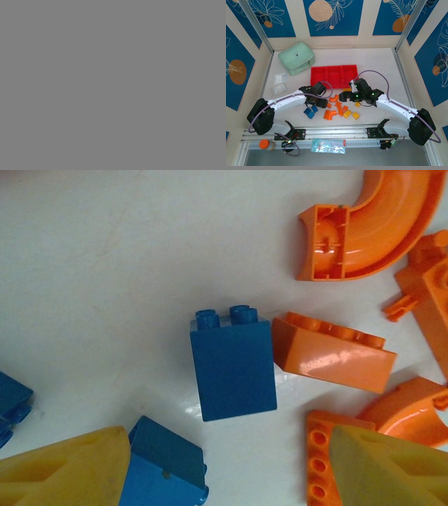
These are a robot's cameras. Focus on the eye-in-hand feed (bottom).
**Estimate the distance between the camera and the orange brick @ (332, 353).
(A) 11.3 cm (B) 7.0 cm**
A

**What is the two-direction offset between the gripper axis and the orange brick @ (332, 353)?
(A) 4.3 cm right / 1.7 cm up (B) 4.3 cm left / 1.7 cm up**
A

